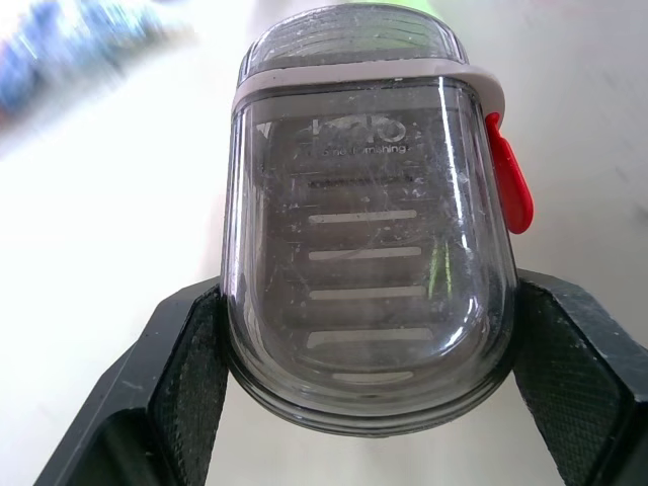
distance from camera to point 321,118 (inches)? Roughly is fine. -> 4 inches
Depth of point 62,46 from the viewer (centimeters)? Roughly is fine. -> 38 centimeters
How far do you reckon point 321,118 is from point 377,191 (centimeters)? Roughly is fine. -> 2 centimeters
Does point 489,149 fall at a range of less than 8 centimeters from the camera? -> No
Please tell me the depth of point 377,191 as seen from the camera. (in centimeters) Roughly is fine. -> 9 centimeters
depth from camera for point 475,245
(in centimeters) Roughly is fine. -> 8 centimeters
